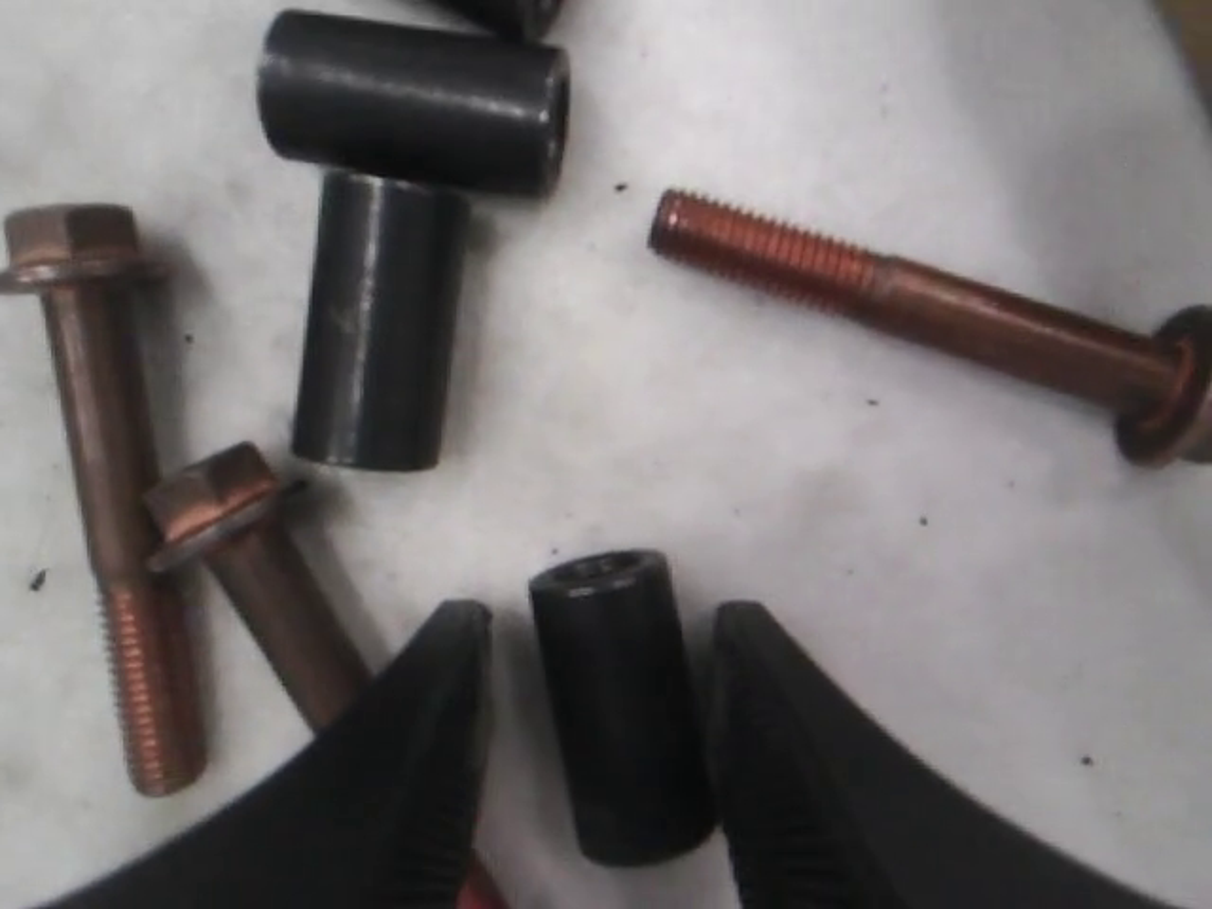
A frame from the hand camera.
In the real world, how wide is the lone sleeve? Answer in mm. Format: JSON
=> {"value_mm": 17}
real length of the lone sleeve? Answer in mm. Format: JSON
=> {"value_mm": 37}
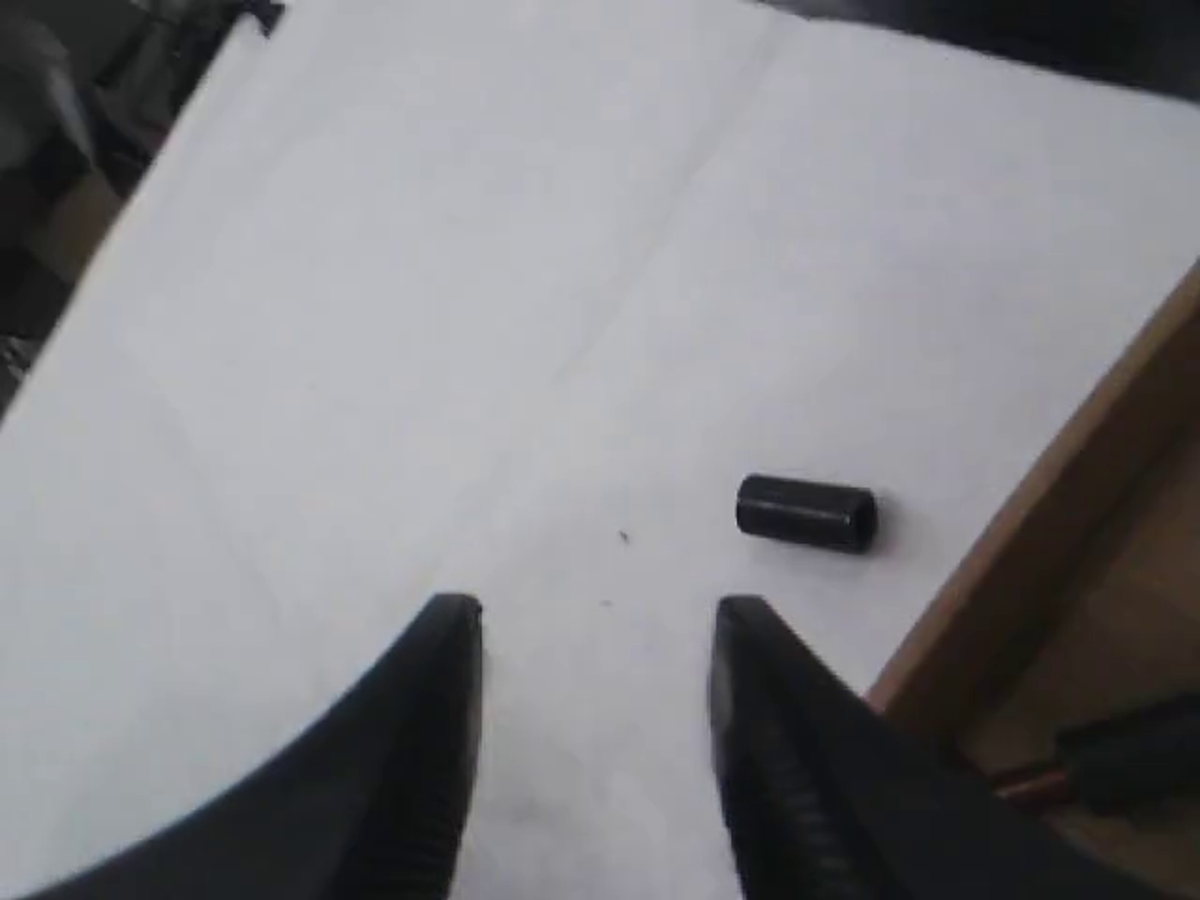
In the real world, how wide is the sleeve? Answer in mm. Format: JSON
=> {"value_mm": 17}
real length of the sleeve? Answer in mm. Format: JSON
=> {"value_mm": 38}
